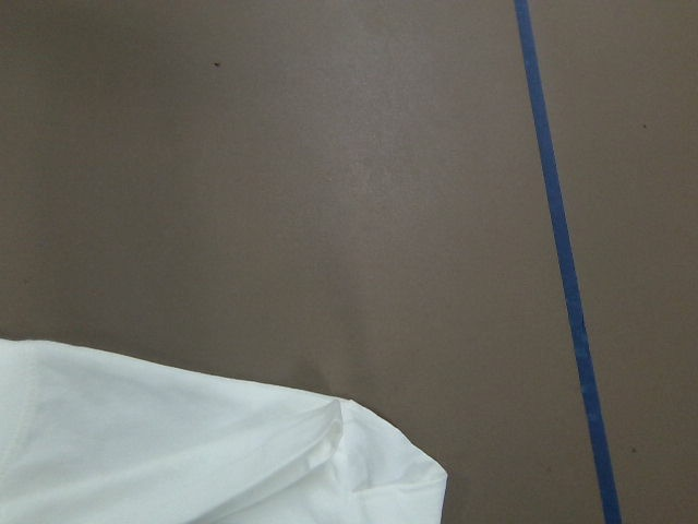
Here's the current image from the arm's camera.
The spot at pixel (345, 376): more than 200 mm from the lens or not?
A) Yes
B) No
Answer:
A
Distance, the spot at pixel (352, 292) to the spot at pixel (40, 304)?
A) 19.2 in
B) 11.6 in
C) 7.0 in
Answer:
C
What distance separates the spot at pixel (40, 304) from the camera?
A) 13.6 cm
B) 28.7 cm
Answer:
B
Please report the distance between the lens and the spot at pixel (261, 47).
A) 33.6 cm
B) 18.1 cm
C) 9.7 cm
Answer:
A
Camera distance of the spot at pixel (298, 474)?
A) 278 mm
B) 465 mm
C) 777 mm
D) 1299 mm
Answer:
A
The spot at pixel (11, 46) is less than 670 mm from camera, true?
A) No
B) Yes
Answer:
B
